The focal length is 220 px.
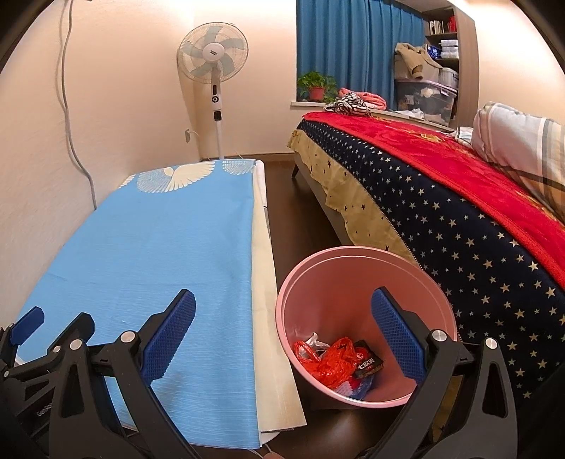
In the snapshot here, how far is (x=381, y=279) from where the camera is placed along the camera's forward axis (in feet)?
1.109

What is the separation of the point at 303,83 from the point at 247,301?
1.893 metres

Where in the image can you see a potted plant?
(315, 86)

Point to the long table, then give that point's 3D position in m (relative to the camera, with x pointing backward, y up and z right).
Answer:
(263, 282), at (-0.262, -0.062, -0.023)

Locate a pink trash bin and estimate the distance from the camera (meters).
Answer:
(357, 278), 0.352 meters

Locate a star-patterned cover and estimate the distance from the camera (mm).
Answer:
[459,226], 221 mm

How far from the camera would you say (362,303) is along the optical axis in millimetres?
369

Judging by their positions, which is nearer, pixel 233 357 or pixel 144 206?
pixel 233 357

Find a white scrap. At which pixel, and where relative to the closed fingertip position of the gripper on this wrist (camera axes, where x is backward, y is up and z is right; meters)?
(313, 339), offset (-0.275, -0.185, 0.062)

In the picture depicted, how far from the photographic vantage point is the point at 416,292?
0.293m

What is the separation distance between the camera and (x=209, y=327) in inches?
8.17

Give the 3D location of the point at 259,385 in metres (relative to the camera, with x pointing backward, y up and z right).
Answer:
(-0.158, -0.137, -0.020)

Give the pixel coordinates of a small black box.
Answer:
[369, 363]

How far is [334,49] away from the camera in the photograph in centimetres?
166.4

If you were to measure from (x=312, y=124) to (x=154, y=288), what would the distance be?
0.917 meters

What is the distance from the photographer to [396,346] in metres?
0.074

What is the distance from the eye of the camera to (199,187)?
20.26 inches

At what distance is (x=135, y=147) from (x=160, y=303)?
0.712m

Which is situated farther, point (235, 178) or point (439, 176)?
point (235, 178)

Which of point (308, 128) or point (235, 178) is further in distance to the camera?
point (308, 128)

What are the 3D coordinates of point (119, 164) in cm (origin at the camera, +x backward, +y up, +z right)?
(-55.0, 22.5, -54.1)

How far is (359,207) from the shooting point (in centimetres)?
50.2

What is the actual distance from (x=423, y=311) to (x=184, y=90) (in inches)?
63.18
